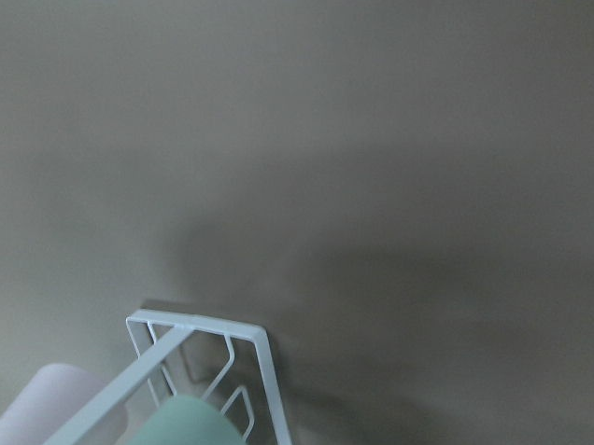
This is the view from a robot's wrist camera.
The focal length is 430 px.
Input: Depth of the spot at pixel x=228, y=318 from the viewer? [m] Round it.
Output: About 0.33 metres.
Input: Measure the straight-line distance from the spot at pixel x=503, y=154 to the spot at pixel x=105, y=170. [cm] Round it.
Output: About 27 centimetres.
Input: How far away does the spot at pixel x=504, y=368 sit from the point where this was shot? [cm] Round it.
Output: About 25 centimetres.
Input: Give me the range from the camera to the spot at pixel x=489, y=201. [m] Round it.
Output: About 0.21 metres.
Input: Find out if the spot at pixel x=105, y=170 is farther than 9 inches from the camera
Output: Yes.
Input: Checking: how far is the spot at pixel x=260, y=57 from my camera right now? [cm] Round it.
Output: About 24 centimetres.
